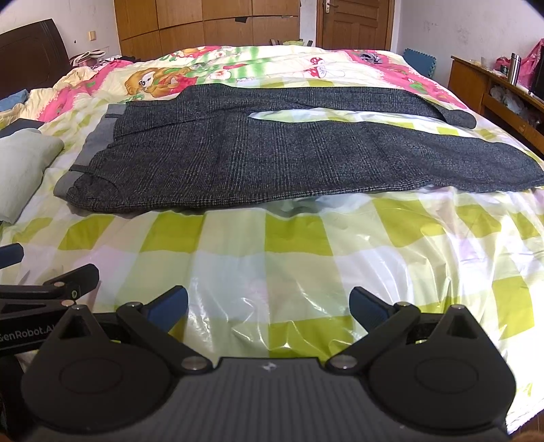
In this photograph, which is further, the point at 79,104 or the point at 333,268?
the point at 79,104

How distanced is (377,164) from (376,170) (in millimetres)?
14

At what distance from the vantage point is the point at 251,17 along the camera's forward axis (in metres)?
1.608

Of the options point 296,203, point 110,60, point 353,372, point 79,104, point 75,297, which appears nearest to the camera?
point 353,372

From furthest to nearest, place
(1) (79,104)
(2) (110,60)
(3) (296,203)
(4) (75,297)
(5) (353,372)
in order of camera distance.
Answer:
(2) (110,60)
(1) (79,104)
(3) (296,203)
(4) (75,297)
(5) (353,372)

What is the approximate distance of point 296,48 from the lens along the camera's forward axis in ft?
2.931

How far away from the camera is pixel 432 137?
34.3 cm

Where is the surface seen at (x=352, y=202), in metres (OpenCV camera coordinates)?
(0.084, -0.025, 0.240)

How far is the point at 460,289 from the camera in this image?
0.153m

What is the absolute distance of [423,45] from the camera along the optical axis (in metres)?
1.671

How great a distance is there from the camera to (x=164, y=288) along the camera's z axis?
16.6 centimetres

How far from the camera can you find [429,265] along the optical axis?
173mm

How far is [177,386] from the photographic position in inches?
1.85

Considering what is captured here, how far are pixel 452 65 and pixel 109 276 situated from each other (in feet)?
6.142

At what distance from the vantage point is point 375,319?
103mm

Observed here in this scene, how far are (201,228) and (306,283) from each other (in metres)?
0.103

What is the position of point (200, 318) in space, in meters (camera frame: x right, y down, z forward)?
(-0.043, 0.058, 0.150)

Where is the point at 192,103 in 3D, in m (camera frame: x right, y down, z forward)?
(-0.128, -0.212, 0.381)

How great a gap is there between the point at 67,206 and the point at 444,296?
41.2 centimetres

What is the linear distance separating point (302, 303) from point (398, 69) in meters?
1.090

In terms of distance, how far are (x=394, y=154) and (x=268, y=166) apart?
0.167m

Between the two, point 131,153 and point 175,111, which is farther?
point 175,111

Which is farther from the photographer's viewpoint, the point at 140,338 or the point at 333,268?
the point at 333,268
